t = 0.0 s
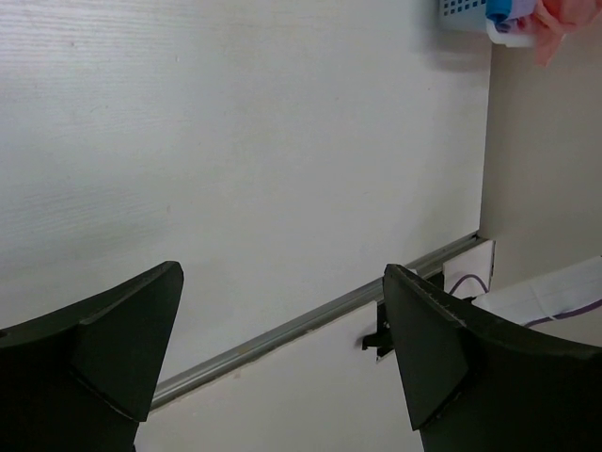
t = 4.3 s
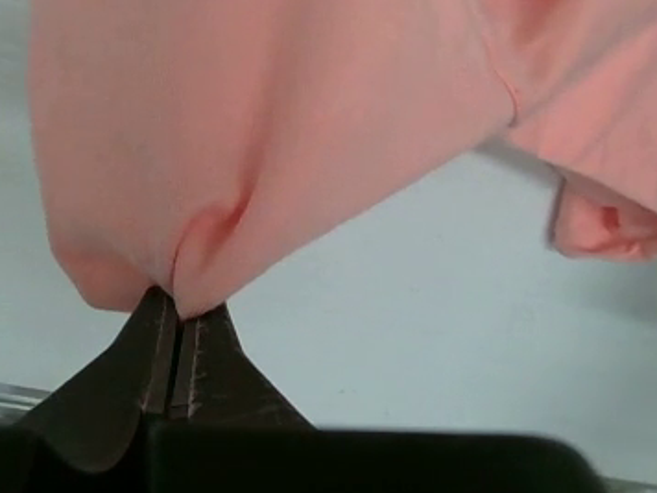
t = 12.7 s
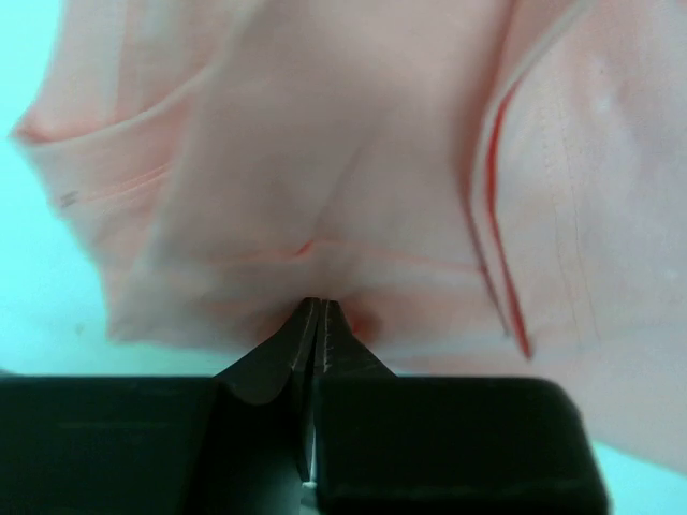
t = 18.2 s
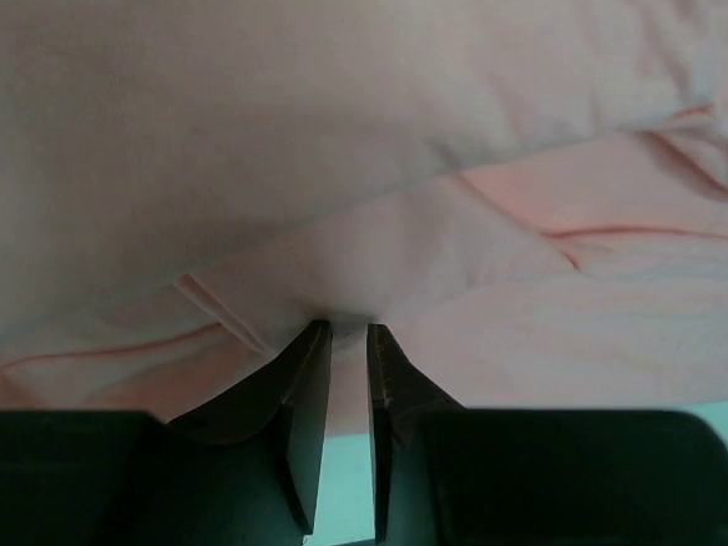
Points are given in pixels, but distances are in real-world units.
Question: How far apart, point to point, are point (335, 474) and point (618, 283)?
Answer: About 140 mm.

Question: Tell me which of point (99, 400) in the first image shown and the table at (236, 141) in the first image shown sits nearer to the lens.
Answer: Point (99, 400) in the first image shown.

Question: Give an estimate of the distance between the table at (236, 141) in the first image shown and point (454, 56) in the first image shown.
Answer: About 440 mm.

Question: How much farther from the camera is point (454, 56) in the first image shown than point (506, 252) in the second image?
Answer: 191 mm.

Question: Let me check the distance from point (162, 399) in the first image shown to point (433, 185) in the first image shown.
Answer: About 548 mm.

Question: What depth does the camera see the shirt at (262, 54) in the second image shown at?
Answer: About 262 mm.

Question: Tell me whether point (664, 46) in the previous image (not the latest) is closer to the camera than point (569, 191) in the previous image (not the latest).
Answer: Yep.

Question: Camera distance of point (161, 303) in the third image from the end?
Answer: About 128 mm.

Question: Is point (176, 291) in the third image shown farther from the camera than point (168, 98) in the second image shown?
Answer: Nope.

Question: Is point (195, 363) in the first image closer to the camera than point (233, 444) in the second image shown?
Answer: Nope.

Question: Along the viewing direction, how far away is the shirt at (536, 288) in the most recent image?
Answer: About 179 mm.

